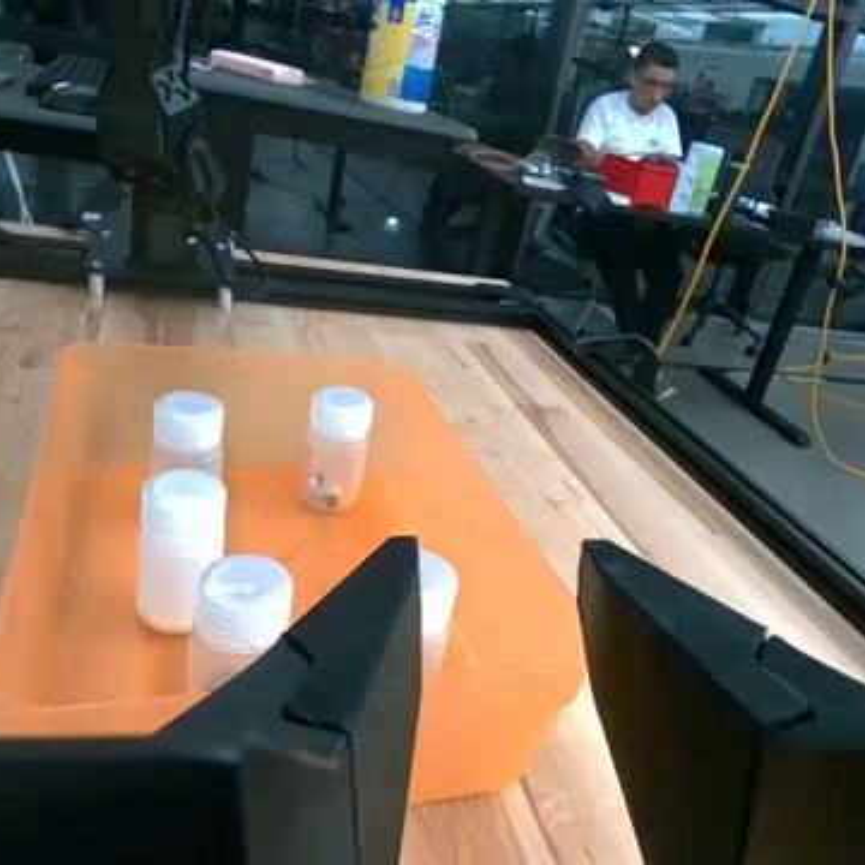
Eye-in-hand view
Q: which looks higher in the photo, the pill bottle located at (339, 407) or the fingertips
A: The pill bottle located at (339, 407).
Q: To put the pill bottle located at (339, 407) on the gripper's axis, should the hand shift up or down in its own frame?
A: Down.
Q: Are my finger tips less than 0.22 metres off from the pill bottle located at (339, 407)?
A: No.
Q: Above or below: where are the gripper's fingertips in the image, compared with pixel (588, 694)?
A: Above.
